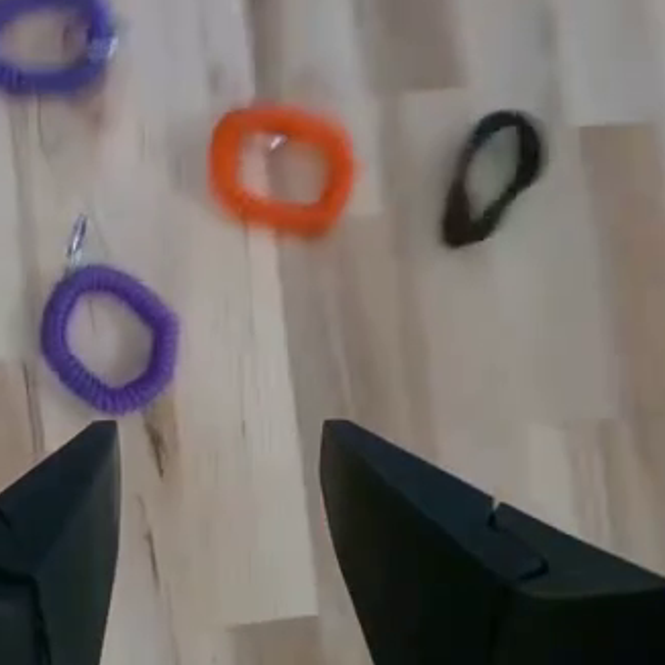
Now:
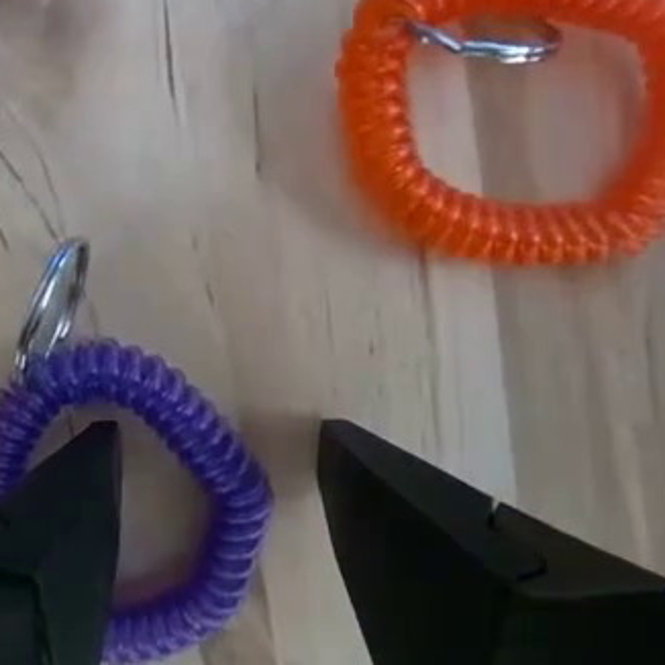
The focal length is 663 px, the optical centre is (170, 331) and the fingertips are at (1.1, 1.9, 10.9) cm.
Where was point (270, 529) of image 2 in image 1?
[179, 341]
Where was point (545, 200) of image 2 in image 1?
[297, 203]
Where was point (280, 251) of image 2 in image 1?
[186, 222]
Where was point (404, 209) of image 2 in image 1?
[238, 203]
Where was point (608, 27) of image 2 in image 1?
[315, 138]
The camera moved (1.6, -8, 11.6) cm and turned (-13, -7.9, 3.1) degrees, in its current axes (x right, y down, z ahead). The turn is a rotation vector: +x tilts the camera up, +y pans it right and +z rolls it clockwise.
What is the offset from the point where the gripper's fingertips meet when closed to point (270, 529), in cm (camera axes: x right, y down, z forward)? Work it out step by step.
Match in image 1: (179, 341)
Lens distortion: small
Corrected for the turn = (179, 341) rotated by (13, 7.9, -3.1) degrees = (269, 184)
Parallax in y = 184 - 529 = -345 px
Pixels from centre = 184 - 331 = -147 px
Depth = (focal length · move down - pixels from centre · move ahead) / parallax = (663 · (-8) - (-147) · 11.6) / (-345) = (-5304 - (-1705.2)) / (-345) = -3598.8 / (-345) = 10.4 cm
Right of the camera = (x - centre x) · depth / focal length = (270 - 170) · 10.4 / 663 = 1.6 cm
Down from the camera = (y - centre y) · depth / focal length = (529 - 331) · 10.4 / 663 = 3.1 cm
Offset = (right, down, depth) - fingertips = (1.6, 3.1, 10.4) - (1.1, 1.9, 10.9) = (0.5, 1.2, -0.5) cm
Is that point where the fingertips would close? maybe
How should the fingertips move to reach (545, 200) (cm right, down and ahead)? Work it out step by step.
Match in image 1: (297, 203)
Lens distortion: small
Corrected for the turn = (297, 203) rotated by (13, 7.9, -3.1) degrees = (397, 18)
Parallax in y = 18 - 200 = -182 px
Pixels from centre = 18 - 331 = -313 px
Depth = (focal length · move down - pixels from centre · move ahead) / parallax = (663 · (-8) - (-313) · 11.6) / (-182) = (-5304 - (-3630.8)) / (-182) = -1673.2 / (-182) = 9.2 cm
Right of the camera = (x - centre x) · depth / focal length = (545 - 170) · 9.2 / 663 = 5.2 cm
Down from the camera = (y - centre y) · depth / focal length = (200 - 331) · 9.2 / 663 = -1.8 cm
Offset = (right, down, depth) - fingertips = (5.2, -1.8, 9.2) - (1.1, 1.9, 10.9) = (4.1, -3.7, -1.7) cm
Is that point where the fingertips would close? no
